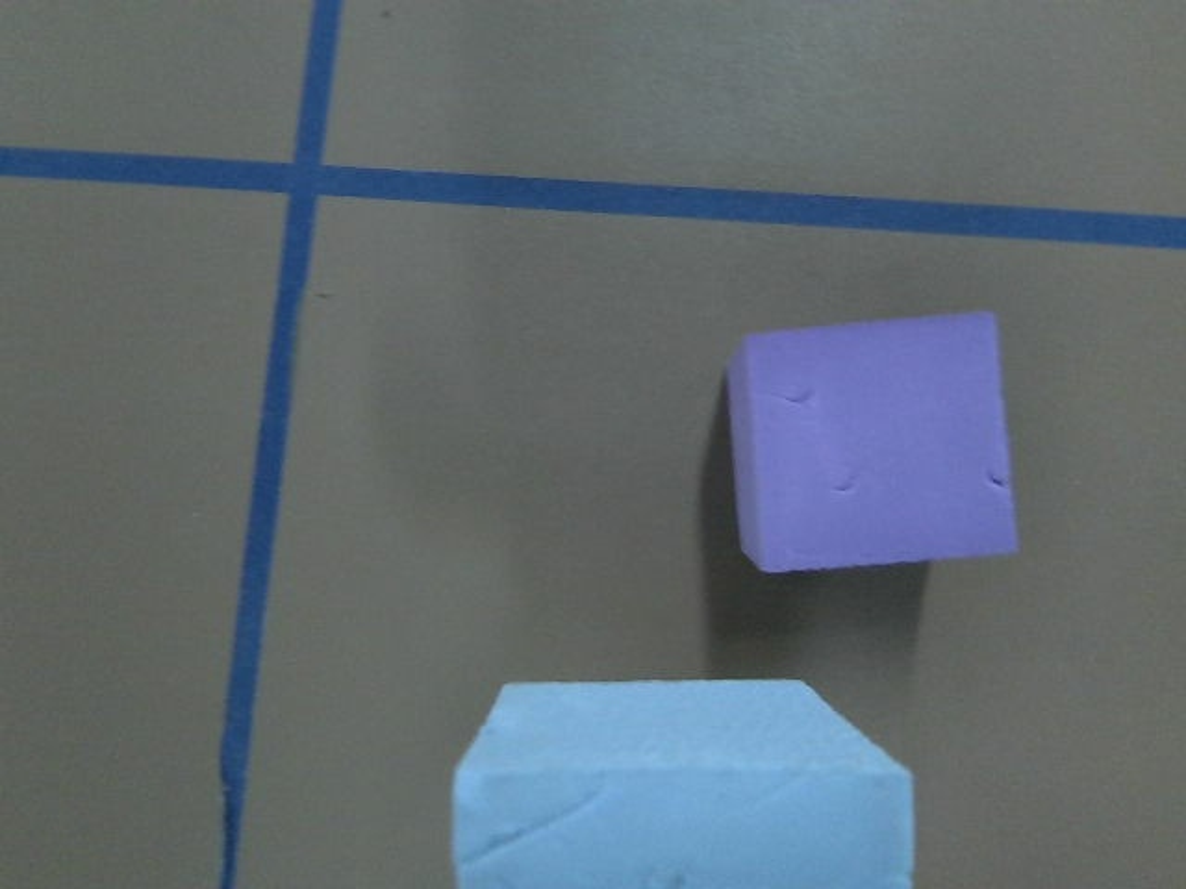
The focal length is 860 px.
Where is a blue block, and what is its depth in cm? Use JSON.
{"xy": [684, 788], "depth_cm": 11.2}
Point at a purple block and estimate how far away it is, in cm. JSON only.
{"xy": [871, 443], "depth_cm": 20.9}
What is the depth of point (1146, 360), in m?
0.263
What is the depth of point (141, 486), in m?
0.288
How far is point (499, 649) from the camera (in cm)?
27.5
